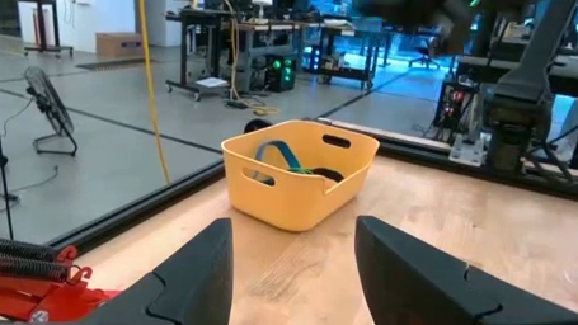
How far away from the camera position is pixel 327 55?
5080mm

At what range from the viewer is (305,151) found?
24.60 inches

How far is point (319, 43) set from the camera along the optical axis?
5085mm

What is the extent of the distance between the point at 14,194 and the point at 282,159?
83.45 inches

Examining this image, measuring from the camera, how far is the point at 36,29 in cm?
523.1

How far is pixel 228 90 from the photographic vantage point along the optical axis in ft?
15.617

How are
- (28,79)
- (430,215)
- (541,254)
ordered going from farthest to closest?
(28,79), (430,215), (541,254)

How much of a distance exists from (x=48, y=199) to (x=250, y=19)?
304.3 centimetres

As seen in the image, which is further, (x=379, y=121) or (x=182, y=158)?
(x=379, y=121)

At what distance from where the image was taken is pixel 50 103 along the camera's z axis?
2640mm

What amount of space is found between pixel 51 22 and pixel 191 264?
6.471 metres

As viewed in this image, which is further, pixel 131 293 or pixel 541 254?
pixel 541 254

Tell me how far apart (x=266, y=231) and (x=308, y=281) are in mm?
92

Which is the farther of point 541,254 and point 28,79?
point 28,79

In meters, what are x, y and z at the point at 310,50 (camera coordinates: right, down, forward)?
(0.262, -1.424, 5.237)

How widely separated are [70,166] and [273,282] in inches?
100.32

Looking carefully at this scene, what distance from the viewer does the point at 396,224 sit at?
0.516 m

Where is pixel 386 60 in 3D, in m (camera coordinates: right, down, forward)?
(1.168, -1.237, 5.069)

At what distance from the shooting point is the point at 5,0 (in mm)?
4988

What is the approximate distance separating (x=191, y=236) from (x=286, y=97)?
13.890 feet

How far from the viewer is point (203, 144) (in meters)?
3.158

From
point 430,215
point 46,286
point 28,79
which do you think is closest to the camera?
point 46,286

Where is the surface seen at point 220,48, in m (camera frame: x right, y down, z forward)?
(-0.816, -1.341, 4.786)
